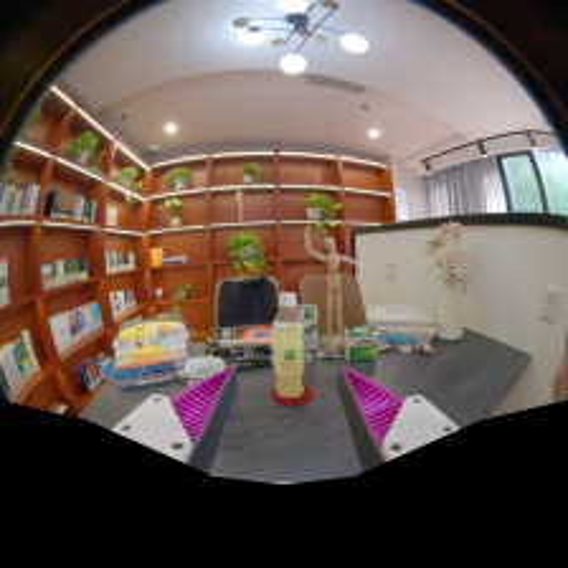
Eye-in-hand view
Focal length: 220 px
Locate the dark grey desk with one point. Return JSON. -> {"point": [280, 437]}
What distance separates the spot at (135, 221) from the spot at (247, 389)? Report lengths in m. Return JSON. -> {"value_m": 2.81}
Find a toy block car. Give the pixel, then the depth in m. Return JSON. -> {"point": null, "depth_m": null}
